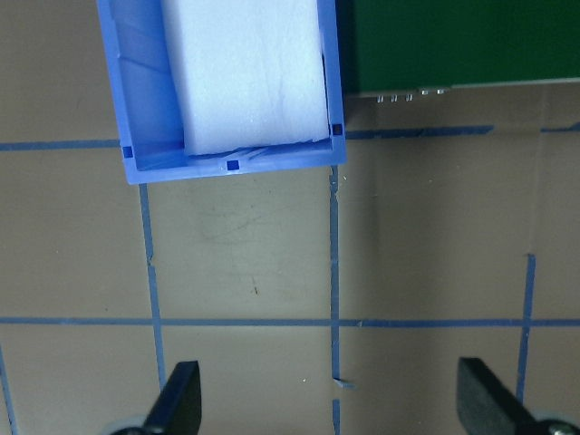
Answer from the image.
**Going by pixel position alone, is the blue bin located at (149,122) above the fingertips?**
yes

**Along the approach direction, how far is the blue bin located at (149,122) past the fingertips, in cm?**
approx. 27.1cm

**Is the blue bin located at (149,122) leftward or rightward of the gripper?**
left

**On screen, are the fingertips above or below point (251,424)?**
above

